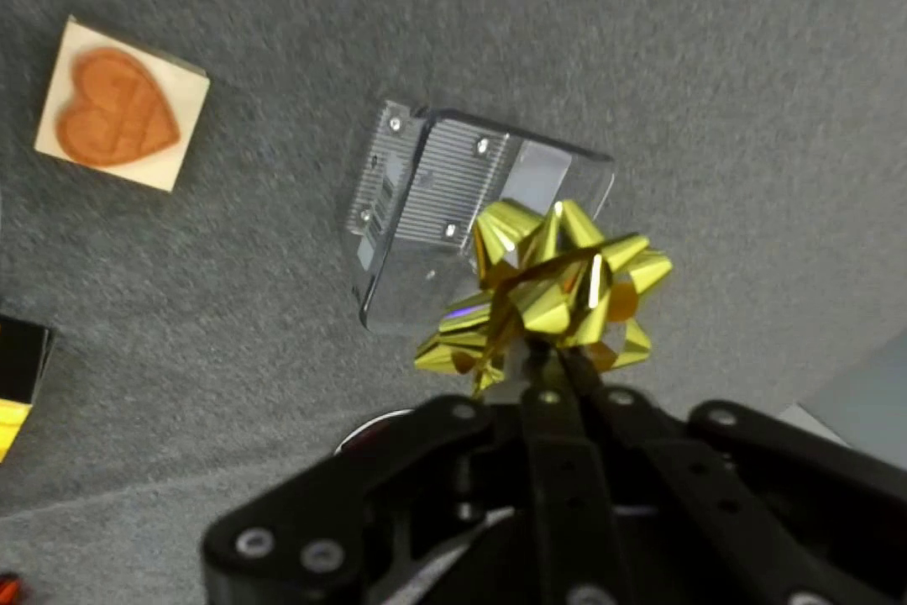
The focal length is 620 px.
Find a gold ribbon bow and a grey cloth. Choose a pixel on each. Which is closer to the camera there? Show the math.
Gold ribbon bow: pixel (568, 278), depth ≈ 15.4 cm
Grey cloth: pixel (781, 112), depth ≈ 40.8 cm
Comparison: 15.4 < 40.8
Answer: gold ribbon bow
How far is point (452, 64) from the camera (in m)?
0.302
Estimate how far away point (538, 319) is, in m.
0.154
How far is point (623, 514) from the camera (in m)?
0.097
